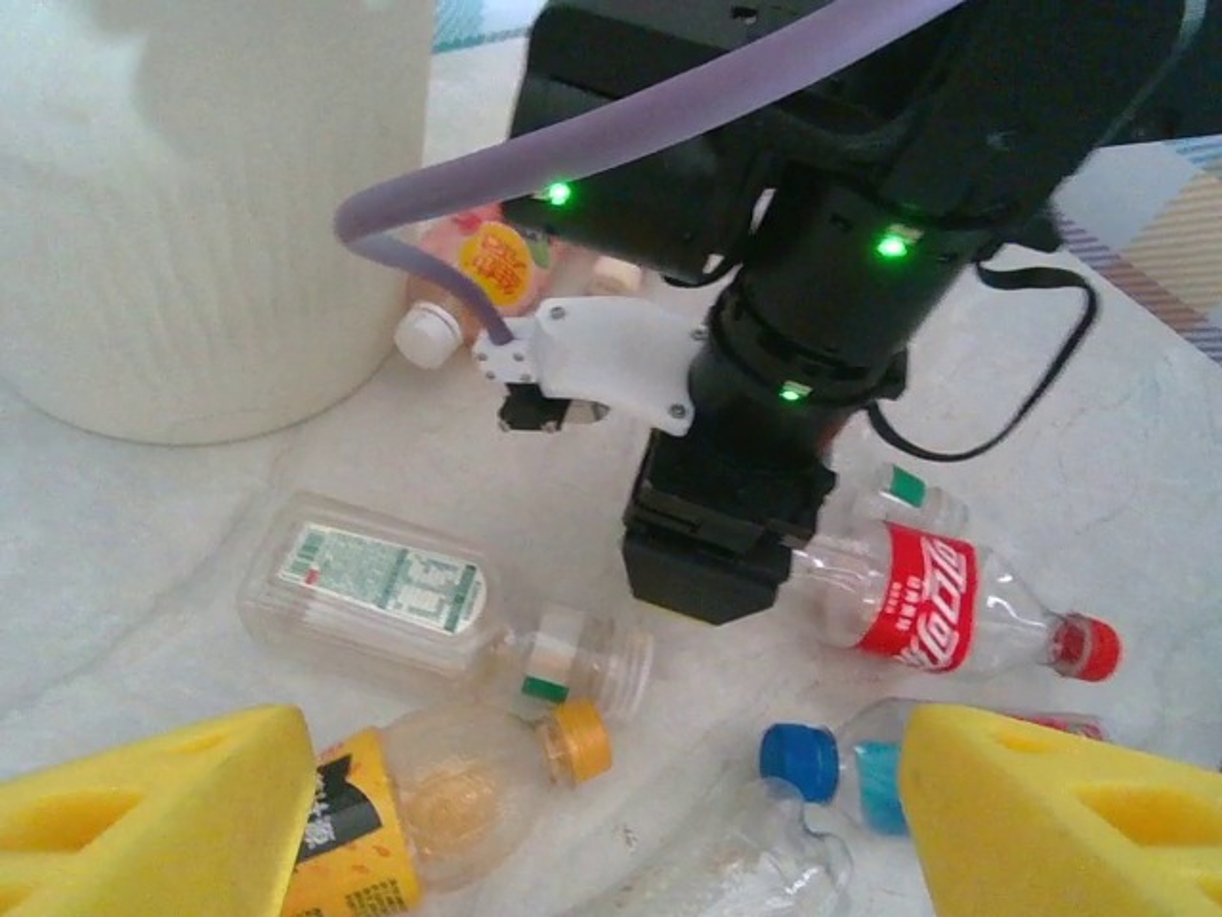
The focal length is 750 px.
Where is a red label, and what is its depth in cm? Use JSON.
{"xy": [923, 629], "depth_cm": 32.6}
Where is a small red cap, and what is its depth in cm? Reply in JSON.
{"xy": [1089, 640], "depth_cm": 32.7}
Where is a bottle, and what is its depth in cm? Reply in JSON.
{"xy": [426, 801], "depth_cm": 25.3}
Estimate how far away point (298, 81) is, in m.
0.242
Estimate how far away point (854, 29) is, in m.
0.110
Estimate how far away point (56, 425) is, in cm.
36.1
